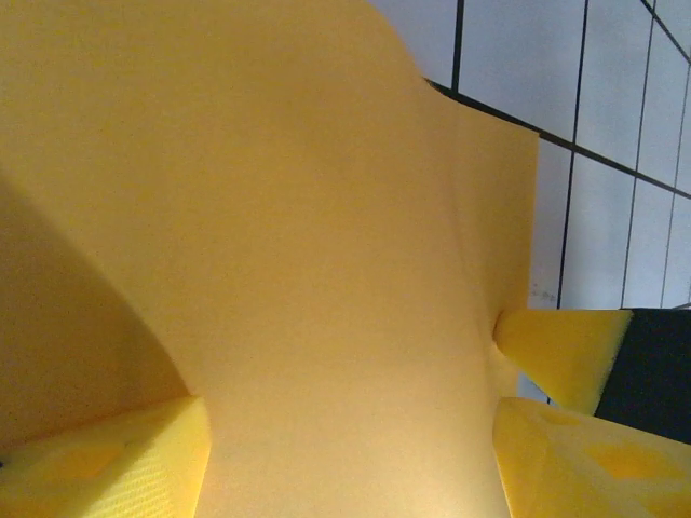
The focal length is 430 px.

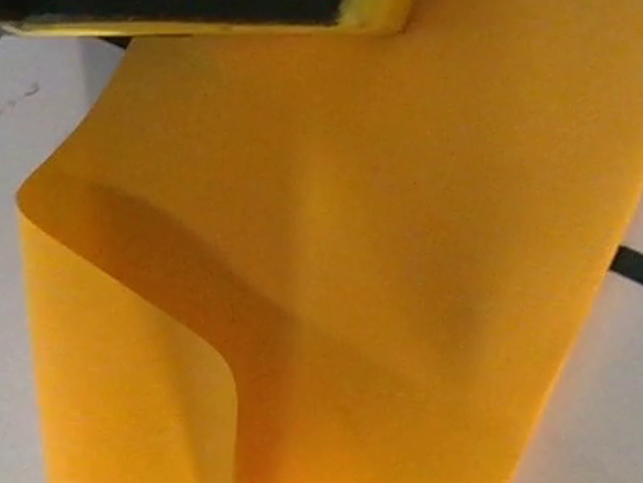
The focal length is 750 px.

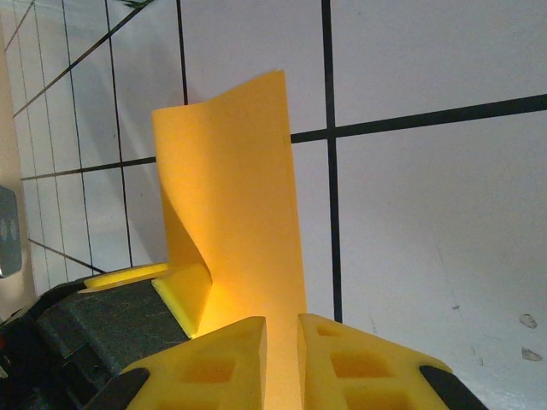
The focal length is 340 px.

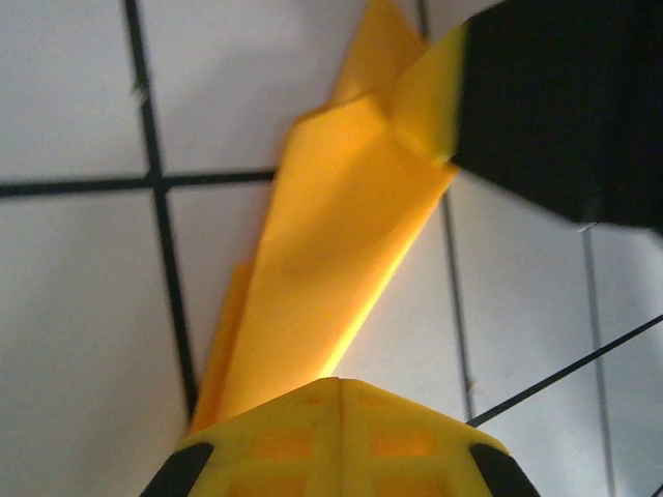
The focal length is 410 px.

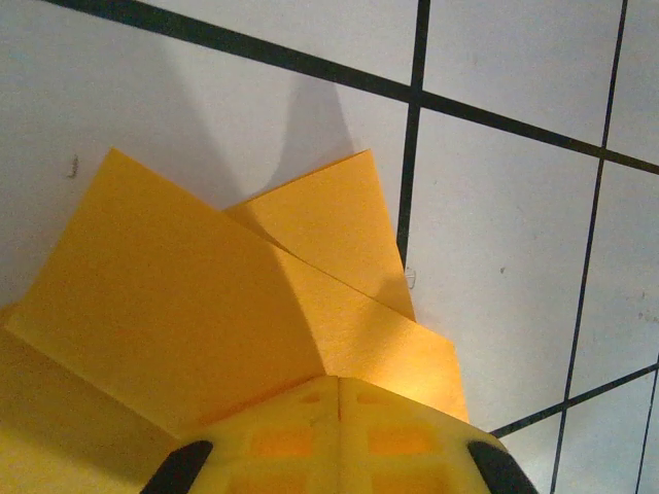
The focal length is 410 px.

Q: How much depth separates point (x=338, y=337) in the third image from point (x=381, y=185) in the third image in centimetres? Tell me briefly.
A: Something like 4.3 cm.
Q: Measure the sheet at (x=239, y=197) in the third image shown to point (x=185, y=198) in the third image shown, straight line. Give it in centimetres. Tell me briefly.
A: I'd say 5.0 cm.
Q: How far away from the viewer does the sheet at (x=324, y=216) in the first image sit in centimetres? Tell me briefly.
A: I'd say 11.2 cm.
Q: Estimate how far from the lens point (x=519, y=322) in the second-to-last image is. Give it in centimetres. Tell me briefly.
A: About 17.6 cm.
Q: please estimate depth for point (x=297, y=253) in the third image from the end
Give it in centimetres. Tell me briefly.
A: 14.9 cm from the camera.
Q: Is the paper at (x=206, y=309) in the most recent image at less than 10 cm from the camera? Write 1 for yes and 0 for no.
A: 1
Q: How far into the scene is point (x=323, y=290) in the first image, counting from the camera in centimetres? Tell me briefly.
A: Estimated at 11.5 cm.
